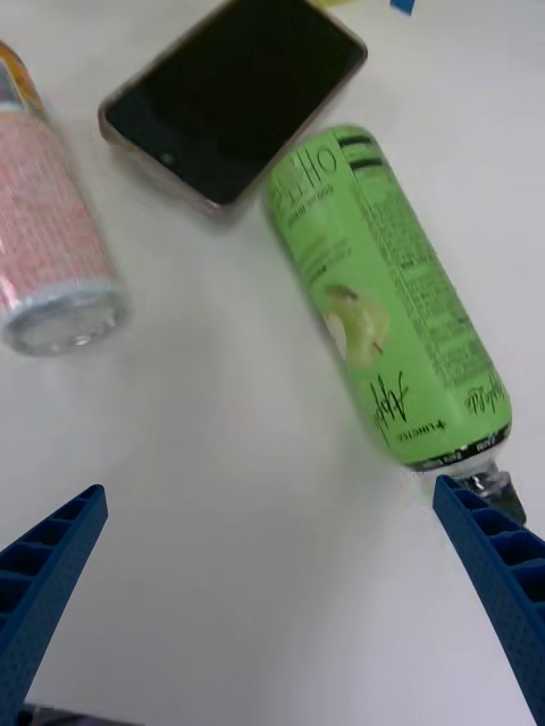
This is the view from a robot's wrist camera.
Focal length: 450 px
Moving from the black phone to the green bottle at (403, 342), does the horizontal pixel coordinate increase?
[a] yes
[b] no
a

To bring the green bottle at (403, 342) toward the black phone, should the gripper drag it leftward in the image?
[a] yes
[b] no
a

